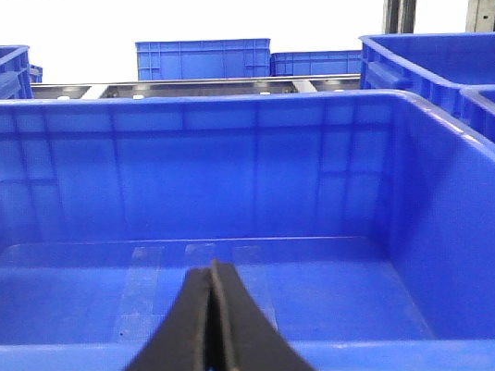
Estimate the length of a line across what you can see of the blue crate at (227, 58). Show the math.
Physical span ≈ 37.7 cm
Edge pixels: (138, 61), (270, 57)
Span in pixels = √((270 - 138)² + (61 - 57)²) = 132 px
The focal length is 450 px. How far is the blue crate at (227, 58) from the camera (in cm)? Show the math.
Distance from the camera = focal length · physical span / span in pixels = 450 · 37.7 / 132 = 128.5 cm
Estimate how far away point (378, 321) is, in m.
0.373
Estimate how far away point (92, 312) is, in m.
0.393
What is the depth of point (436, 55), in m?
0.697
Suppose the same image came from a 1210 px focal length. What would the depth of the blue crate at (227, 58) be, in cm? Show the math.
Distance from the camera = focal length · physical span / span in pixels = 1210 · 37.7 / 132 = 345.6 cm
